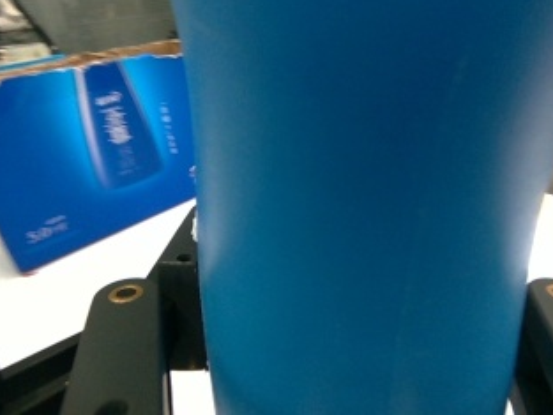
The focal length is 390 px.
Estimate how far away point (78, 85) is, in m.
0.33
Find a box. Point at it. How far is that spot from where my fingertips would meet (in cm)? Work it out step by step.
Where the fingertips would meet: pixel (314, 224), depth ≈ 11.2 cm
Box: pixel (68, 131), depth ≈ 34.1 cm
Ahead = object depth - fingertip depth = 34.1 - 11.2 = 22.9 cm
Right of the fingertips ≈ -20.1 cm
Down from the fingertips ≈ -7.0 cm
Total distance = √(ahead² + right² + down²) = √(22.9² + (-20.1)² + (-7.0)²) = 31.3 cm
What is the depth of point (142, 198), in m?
0.41
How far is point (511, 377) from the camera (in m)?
0.07
